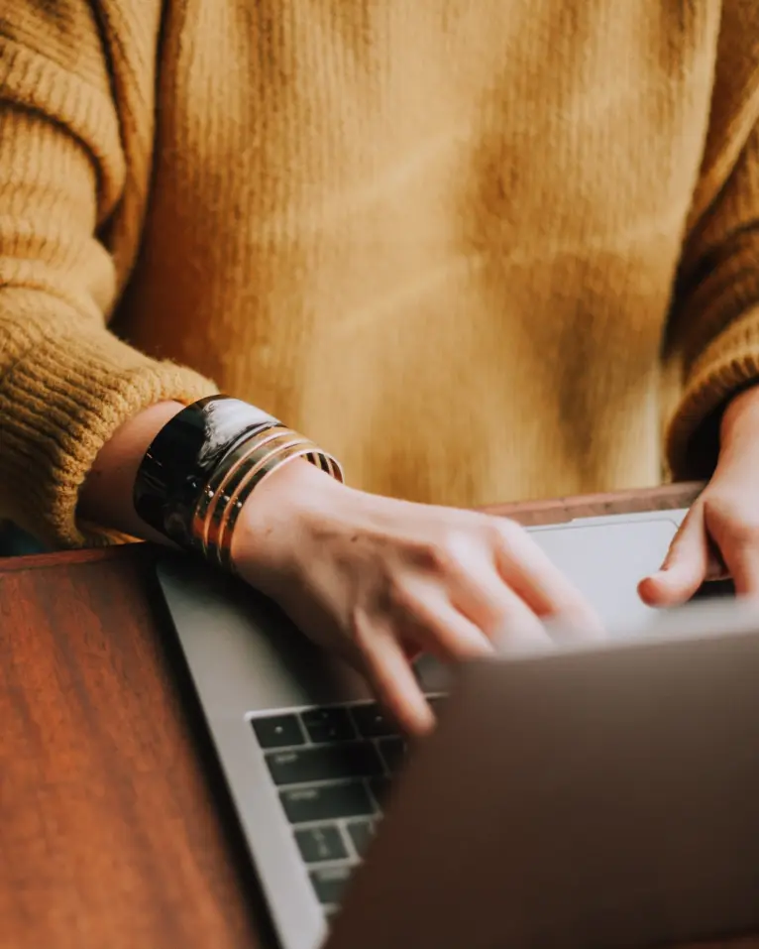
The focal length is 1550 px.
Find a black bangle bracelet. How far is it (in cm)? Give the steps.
Position in the image: (190, 461)
Edges: (145, 521), (236, 400)
Size in the image = √((236 - 145)² + (521 - 400)²) = 151 px
Real size ≈ 6.1 cm
Distance from the camera = focal length · real size / size in the image = 1550 · 6.1 / 151 = 62.6 cm
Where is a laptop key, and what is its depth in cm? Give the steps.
Position in the image: (324, 763)
Edges: (269, 768), (379, 759)
Size in the image = √((379 - 269)² + (768 - 759)²) = 110 px
Real size ≈ 3.7 cm
Distance from the camera = focal length · real size / size in the image = 1550 · 3.7 / 110 = 52.1 cm
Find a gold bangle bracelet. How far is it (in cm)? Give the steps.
Position in the image: (262, 477)
Edges: (218, 547), (315, 446)
Size in the image = √((315 - 218)² + (547 - 446)²) = 140 px
Real size ≈ 5.6 cm
Distance from the camera = focal length · real size / size in the image = 1550 · 5.6 / 140 = 62.0 cm
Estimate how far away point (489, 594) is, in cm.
55.4
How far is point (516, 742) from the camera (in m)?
0.404
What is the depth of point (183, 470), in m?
0.624
